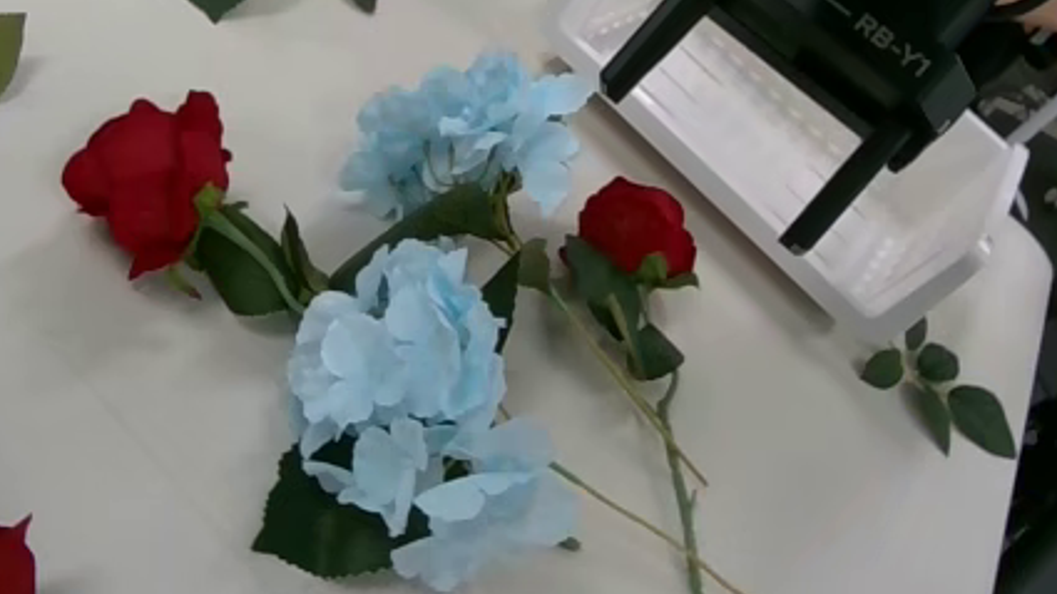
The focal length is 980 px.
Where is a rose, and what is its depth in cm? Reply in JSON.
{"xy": [147, 175], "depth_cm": 44.2}
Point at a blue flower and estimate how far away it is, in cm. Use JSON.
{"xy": [483, 125], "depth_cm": 49.5}
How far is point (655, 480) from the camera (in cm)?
54.6
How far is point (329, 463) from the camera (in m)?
0.43
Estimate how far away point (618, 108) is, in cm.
74.5
